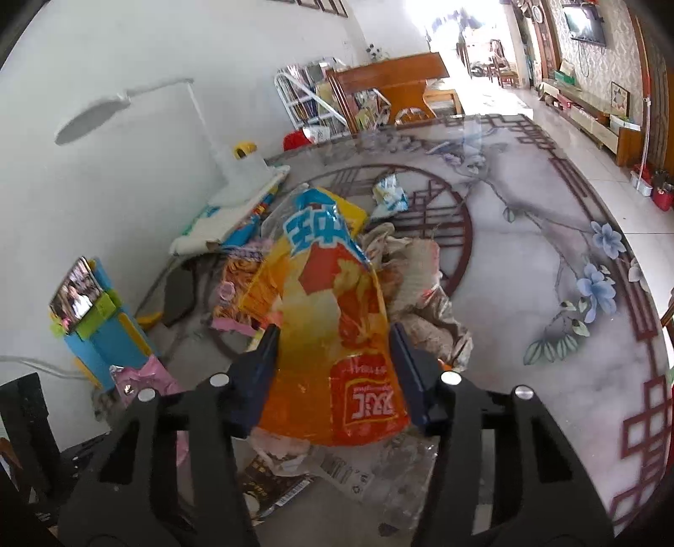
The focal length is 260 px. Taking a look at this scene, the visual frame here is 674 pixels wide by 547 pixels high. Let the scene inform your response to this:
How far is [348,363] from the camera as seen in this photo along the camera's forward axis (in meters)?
0.11

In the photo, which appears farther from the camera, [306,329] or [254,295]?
[254,295]

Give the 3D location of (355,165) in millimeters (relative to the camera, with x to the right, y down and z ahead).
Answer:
(43, -205, 516)

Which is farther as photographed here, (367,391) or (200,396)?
(367,391)

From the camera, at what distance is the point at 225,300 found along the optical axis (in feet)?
0.89

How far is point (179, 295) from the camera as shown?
0.41m

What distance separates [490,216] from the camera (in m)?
0.28

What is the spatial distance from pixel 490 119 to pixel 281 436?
0.72 meters

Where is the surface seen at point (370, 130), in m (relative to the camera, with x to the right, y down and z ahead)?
(0.102, -0.382, 0.667)

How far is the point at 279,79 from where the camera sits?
0.92 meters

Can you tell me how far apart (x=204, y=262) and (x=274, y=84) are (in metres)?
0.96

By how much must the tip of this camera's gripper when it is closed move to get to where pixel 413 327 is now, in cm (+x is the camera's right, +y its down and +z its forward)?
(4.7, 0.3, 2.2)

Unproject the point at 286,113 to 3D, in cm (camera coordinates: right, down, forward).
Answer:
(-22.8, -70.6, 105.5)

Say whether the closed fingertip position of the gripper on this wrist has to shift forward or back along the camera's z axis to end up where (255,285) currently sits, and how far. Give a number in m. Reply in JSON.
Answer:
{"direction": "forward", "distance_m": 0.078}

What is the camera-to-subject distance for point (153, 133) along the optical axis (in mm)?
493

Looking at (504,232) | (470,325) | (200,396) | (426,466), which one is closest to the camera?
(200,396)

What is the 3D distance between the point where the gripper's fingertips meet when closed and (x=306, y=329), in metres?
0.03

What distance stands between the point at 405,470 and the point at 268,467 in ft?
0.40

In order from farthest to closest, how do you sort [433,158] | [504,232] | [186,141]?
[186,141], [433,158], [504,232]

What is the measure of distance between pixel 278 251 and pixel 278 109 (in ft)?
3.49

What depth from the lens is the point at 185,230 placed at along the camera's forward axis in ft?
2.02

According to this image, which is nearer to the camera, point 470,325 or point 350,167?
point 470,325

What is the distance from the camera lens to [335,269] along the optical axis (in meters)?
0.12

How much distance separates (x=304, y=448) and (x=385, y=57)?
383.4cm

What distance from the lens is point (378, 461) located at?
11.0cm

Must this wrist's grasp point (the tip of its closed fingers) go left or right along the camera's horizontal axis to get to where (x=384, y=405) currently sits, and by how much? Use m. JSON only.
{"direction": "right", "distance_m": 0.022}

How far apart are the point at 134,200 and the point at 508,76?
200.48 inches
